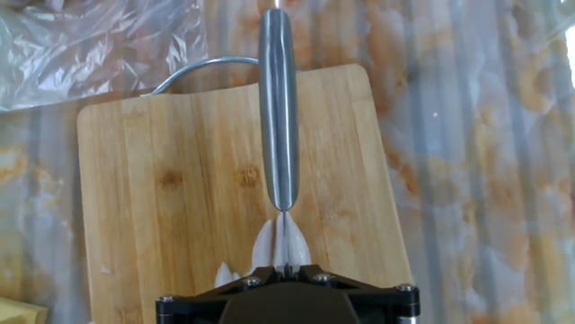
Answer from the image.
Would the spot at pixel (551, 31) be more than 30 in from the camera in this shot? nope
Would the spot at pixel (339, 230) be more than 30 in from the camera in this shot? nope
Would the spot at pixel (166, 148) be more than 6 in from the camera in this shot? yep
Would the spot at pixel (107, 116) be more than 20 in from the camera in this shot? nope
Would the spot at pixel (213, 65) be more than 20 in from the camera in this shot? nope
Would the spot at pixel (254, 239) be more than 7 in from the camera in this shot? yep
